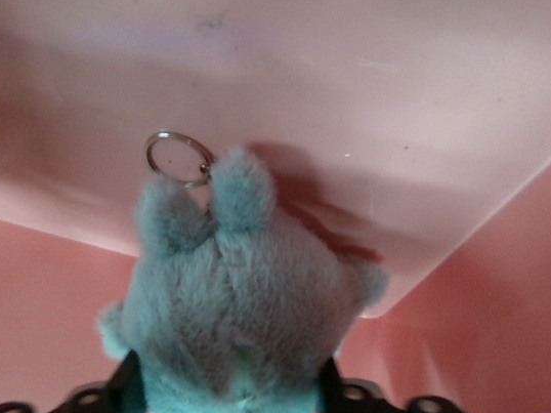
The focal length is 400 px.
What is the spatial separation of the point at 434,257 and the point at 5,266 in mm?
193

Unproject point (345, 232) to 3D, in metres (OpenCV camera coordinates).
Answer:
(0.028, 0.010, 0.159)

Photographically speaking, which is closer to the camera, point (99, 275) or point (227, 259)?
point (227, 259)

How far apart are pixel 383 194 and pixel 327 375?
63 millimetres

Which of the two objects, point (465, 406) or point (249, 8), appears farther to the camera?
point (465, 406)

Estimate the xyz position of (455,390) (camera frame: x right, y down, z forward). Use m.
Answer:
(0.060, 0.062, 0.133)

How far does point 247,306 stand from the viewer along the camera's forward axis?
0.376 feet

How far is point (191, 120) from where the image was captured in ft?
0.420

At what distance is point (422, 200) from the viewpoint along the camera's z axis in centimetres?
14.0

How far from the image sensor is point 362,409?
10.5 cm

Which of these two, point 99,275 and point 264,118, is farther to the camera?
point 99,275

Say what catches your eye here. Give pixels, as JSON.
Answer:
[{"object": "key ring", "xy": [180, 157]}]

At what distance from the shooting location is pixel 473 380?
12.6 cm

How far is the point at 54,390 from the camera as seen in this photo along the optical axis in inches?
6.14

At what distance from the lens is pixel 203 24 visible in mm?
104

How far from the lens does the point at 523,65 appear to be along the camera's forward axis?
0.101 meters

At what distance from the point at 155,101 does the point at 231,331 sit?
0.075 meters

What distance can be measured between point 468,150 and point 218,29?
81 mm
